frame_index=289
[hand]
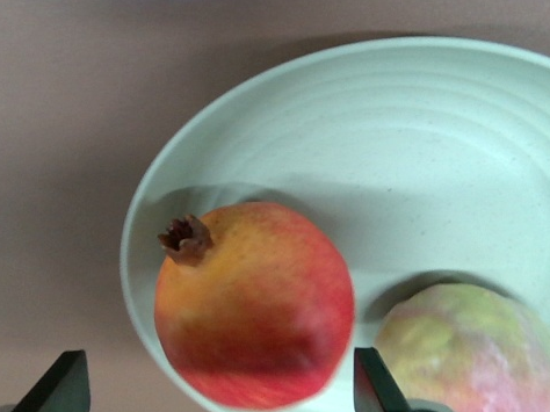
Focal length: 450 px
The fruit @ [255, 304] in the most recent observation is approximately 0.070 m in width.
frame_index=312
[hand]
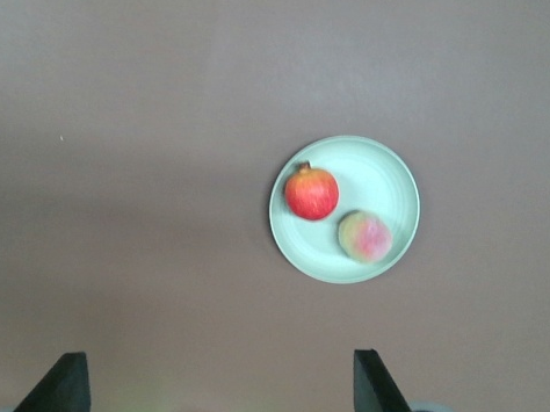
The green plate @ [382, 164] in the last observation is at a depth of 0.675 m.
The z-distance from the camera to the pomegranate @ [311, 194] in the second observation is 0.619 m.
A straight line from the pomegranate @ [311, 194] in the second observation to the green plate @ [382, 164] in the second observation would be 0.135 m long.
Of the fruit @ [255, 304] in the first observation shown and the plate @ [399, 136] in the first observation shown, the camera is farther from the plate.
